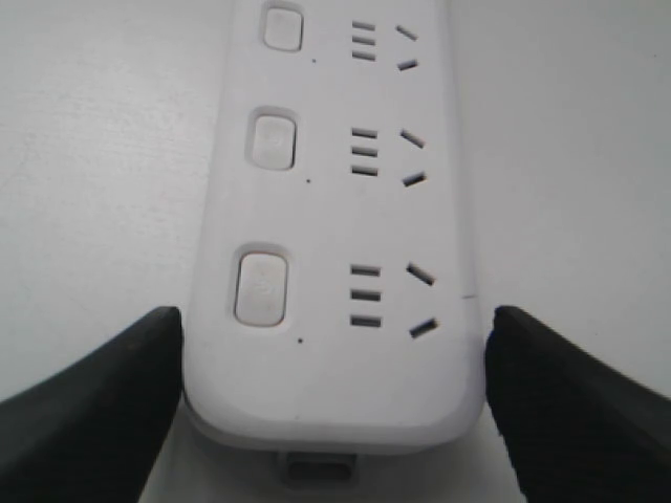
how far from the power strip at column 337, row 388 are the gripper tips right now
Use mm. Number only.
11
